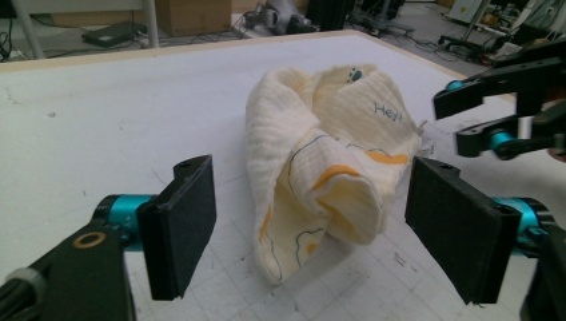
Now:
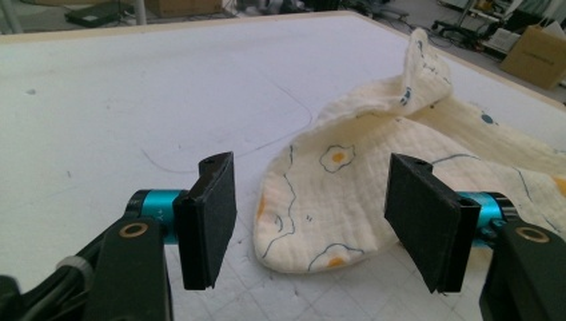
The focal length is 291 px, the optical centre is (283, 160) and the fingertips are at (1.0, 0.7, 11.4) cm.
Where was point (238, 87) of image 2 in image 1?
[243, 108]
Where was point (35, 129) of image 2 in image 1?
[54, 150]
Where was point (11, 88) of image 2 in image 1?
[34, 112]
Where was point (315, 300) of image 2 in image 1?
[315, 316]
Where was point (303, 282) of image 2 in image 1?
[303, 298]
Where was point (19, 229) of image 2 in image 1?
[38, 245]
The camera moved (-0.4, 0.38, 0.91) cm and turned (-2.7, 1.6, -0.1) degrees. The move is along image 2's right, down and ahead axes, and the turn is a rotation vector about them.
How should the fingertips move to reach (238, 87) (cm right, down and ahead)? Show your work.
In image 1: (243, 108)
Lens distortion: small
Corrected for the turn = (243, 108) rotated by (2.7, -1.6, 0.1) degrees = (234, 93)
Disparity in y = 93 - 87 = 6 px, too small to triangulate
Depth ≈ 27.8 cm
Right of the camera = (x - centre x) * depth / focal length = (238 - 283) * 27.8 / 291 = -4.3 cm
Down from the camera = (y - centre y) * depth / focal length = (87 - 160) * 27.8 / 291 = -7.0 cm
From the fingertips = (right, down, depth) - fingertips = (-4.3, -7.0, 27.8) - (1.0, 0.7, 11.4) = (-5.3, -7.7, 16.4) cm
Between the fingers? no
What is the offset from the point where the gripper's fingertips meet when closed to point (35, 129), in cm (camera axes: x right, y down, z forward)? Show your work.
In image 1: (54, 150)
Lens distortion: small
Corrected for the turn = (54, 150) rotated by (2.7, -1.6, 0.1) degrees = (40, 135)
Disparity in y = 135 - 129 = 6 px, too small to triangulate
Depth ≈ 19.3 cm
Right of the camera ≈ -16.7 cm
Down from the camera ≈ -2.1 cm
From the fingertips = (right, down, depth) - fingertips = (-16.7, -2.1, 19.3) - (1.0, 0.7, 11.4) = (-17.7, -2.8, 7.9) cm
Between the fingers? no
